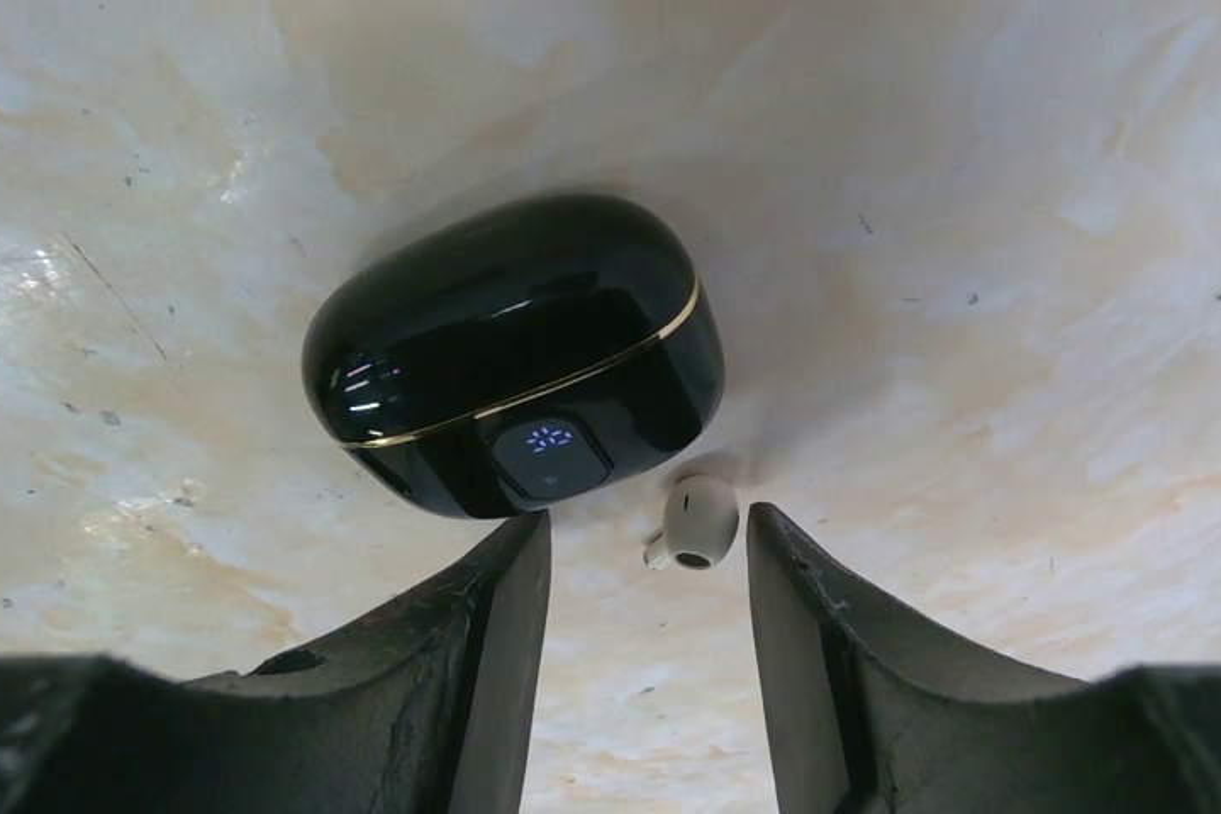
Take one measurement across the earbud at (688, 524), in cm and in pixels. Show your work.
Actual size ≈ 1.5 cm
Opposite edges: (663, 512), (731, 544)
Size in pixels = √((731 − 663)² + (544 − 512)²) = 75 px
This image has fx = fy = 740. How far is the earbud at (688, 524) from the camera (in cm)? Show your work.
Distance = focal length × actual size ÷ size in pixels = 740 × 1.5 ÷ 75 = 14.8 cm
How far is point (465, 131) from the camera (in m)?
0.088
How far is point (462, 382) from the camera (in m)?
0.087
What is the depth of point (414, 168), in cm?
9.0
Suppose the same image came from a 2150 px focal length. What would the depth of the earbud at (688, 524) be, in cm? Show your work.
Distance = focal length × actual size ÷ size in pixels = 2150 × 1.5 ÷ 75 = 43.0 cm
